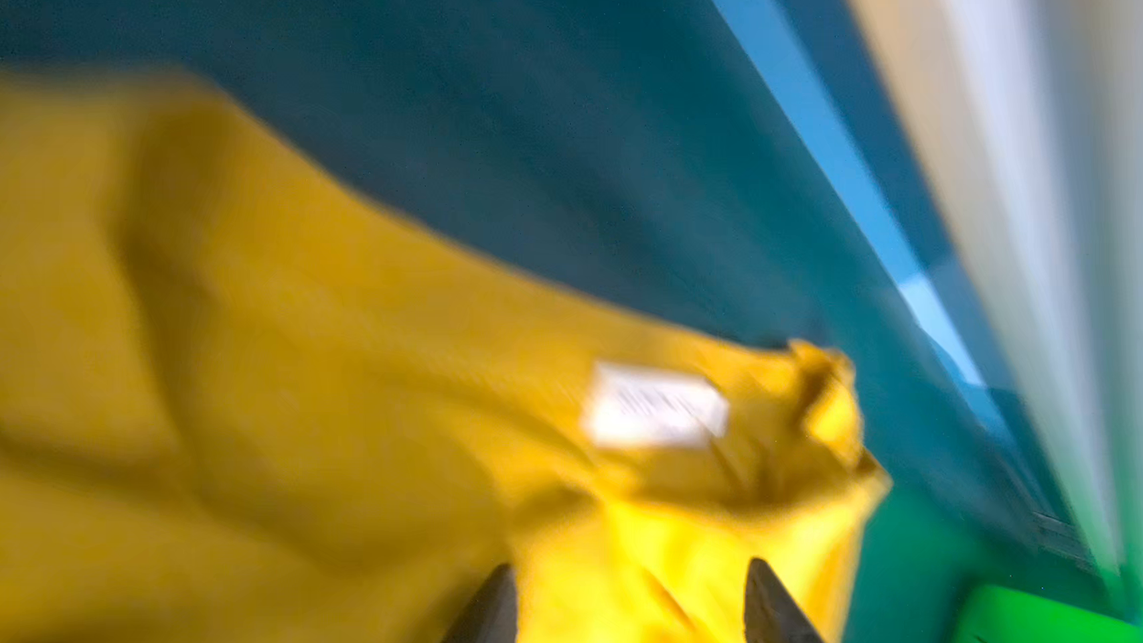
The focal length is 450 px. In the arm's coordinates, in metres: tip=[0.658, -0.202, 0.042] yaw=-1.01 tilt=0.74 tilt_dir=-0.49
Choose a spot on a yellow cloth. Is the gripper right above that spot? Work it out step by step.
Yellow cloth: at (348, 332)
Spot straight below the gripper: (597, 522)
Offset right in the picture ≈ -0.045 m
Offset up in the picture ≈ 0.045 m
Picture right, in the arm's axes = (cos(yaw), sin(yaw)) = (cos(-1.01), sin(-1.01)) = (0.532, -0.847)
Picture up, in the arm's axes = (-sin(yaw), cos(yaw)) = (0.847, 0.532)
Move = offset right × picture right + offset up × picture up = -0.045 × (0.532, -0.847) + 0.045 × (0.847, 0.532) = (0.014, 0.062) m
New position = tip + move = (0.658, -0.202) + (0.014, 0.062) = (0.672, -0.140) m
Length of the move = √(0.014² + 0.062²) = 0.064 m
Lined up (within 0.02 m)? 0.064 ≥ 0.02, so no
